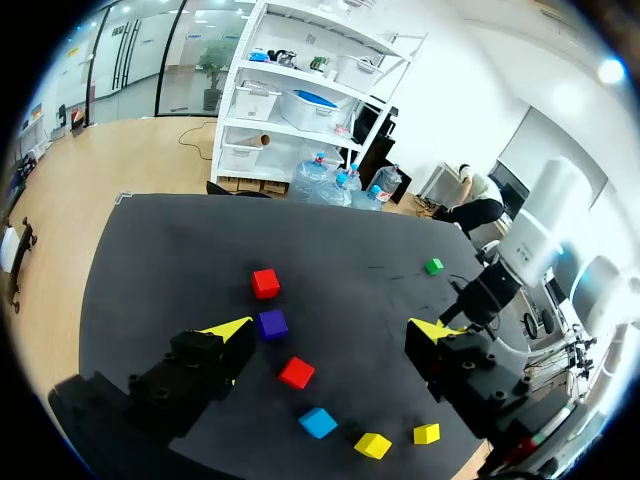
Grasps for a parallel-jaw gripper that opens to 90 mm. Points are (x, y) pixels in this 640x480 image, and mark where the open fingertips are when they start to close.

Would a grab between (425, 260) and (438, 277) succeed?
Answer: Yes

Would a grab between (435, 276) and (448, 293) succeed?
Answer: No

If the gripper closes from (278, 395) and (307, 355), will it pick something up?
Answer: Yes

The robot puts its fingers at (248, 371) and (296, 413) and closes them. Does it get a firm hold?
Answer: No

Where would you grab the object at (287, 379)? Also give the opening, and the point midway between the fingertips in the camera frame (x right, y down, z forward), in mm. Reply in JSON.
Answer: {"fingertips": [[275, 363], [310, 385]], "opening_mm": 53, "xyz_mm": [-45, 163, 223]}

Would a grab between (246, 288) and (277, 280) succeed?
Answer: Yes

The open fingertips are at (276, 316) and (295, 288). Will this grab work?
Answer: No

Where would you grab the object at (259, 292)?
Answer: [[260, 266], [275, 309]]

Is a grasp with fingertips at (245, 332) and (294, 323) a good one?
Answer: Yes

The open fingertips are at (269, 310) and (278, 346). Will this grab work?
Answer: Yes

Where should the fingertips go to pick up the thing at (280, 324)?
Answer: [[251, 331], [288, 323]]

